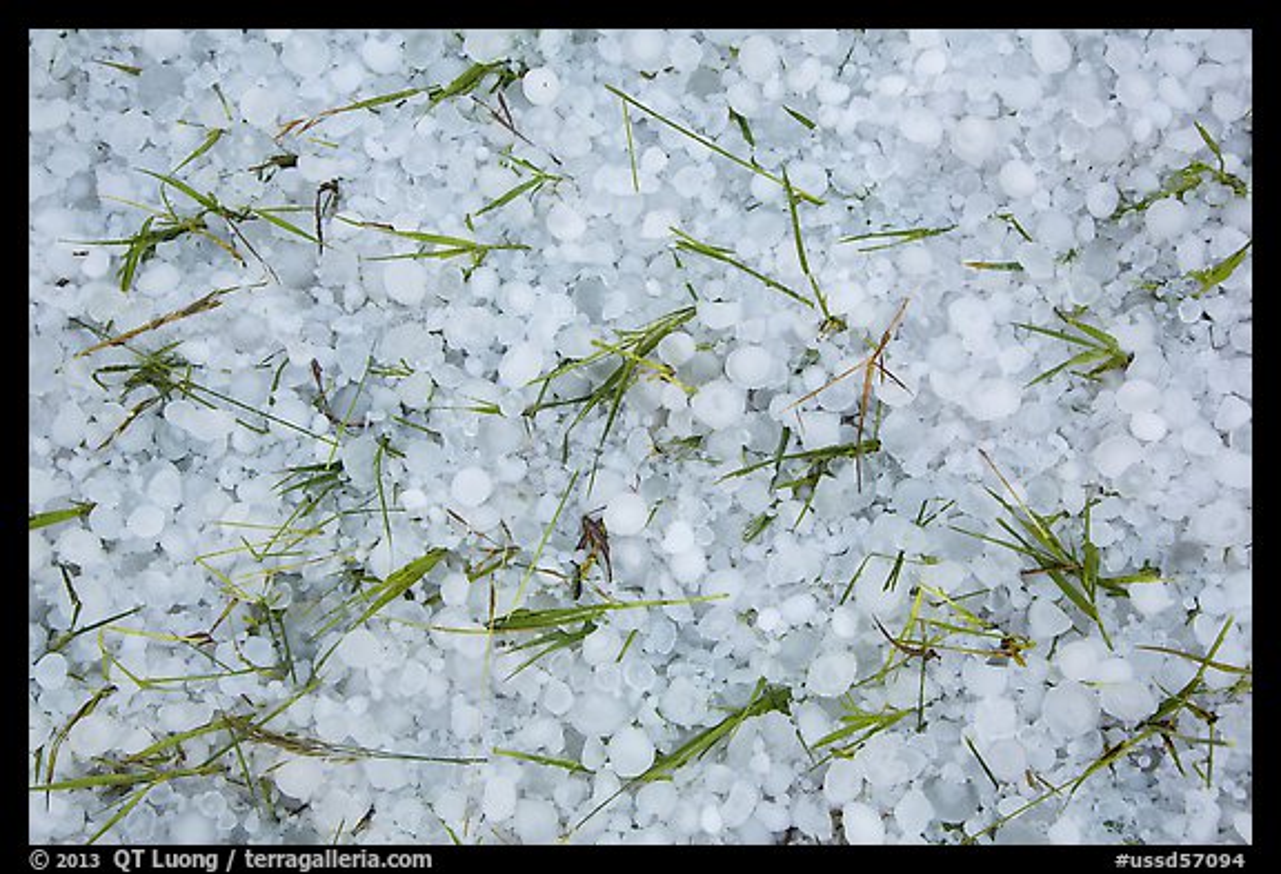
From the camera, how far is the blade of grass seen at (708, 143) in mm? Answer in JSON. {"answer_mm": 684}
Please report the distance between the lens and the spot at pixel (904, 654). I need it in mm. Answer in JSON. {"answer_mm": 678}
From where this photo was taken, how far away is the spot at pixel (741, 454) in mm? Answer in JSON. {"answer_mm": 684}
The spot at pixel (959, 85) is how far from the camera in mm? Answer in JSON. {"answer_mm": 687}
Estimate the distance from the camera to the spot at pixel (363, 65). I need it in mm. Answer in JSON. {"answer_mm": 694}
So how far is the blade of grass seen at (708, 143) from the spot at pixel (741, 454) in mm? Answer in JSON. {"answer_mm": 125}
